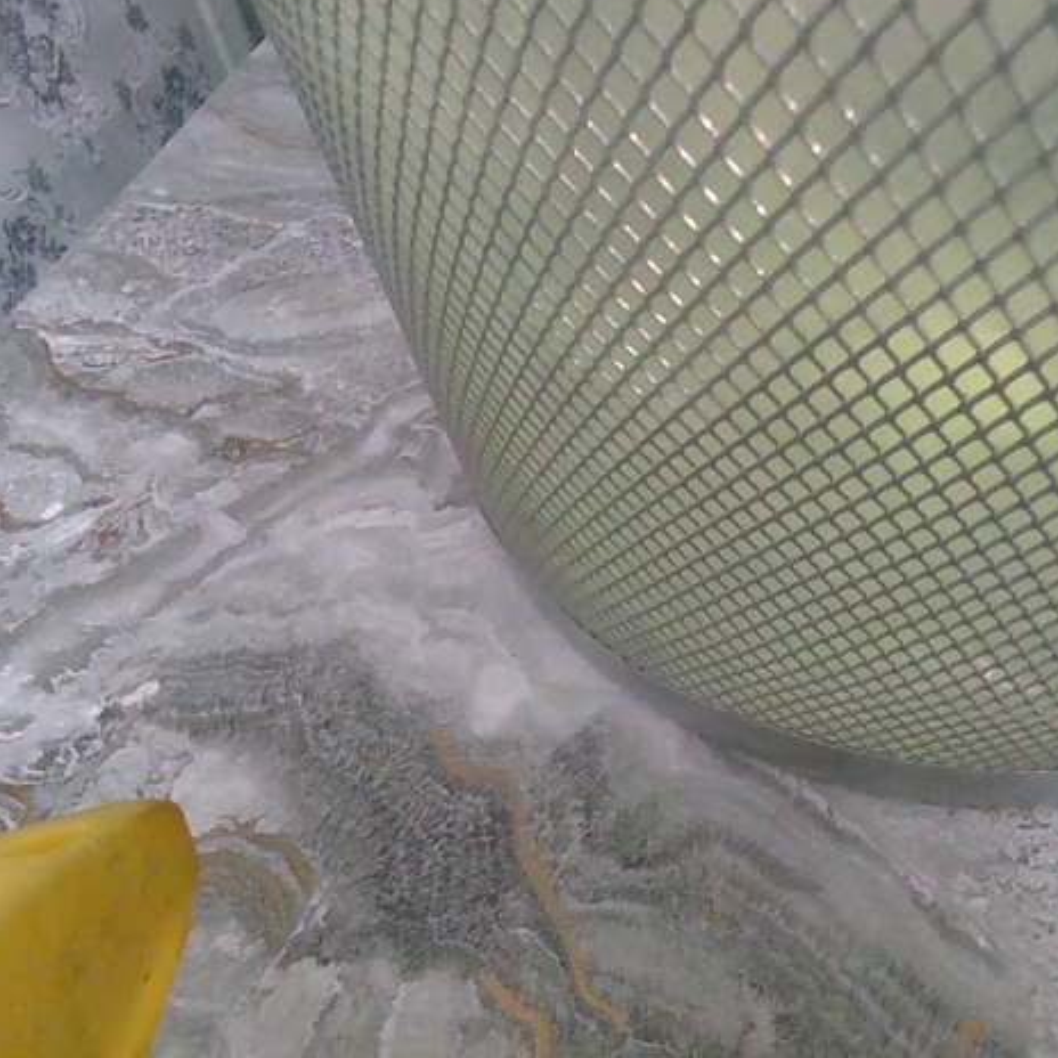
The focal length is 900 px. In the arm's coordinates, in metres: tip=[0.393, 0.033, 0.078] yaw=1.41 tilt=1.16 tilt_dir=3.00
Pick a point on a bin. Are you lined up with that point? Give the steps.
Bin: at (863, 352)
Where the gripper would land if it went straight down: (657, 990)
Gap right in the image ~ 0.022 m
Gap up in the image ~ 0.028 m
Image right, in the arm's axes = (cos(yaw), sin(yaw)) = (cos(1.41), sin(1.41)) = (0.160, 0.987)
Image up, in the arm's axes = (-sin(yaw), cos(yaw)) = (-0.987, 0.160)
Move = gap right * image right + gap up * image up = 0.022 * (0.160, 0.987) + 0.028 * (-0.987, 0.160) = (-0.024, 0.026) m
Goal = tip + move = (0.393, 0.033) + (-0.024, 0.026) = (0.369, 0.059) m
Distance to move = sqrt((-0.024)**2 + 0.026**2) = 0.035 m
Lined up (within 0.02 m)? 0.035 >= 0.02, so no
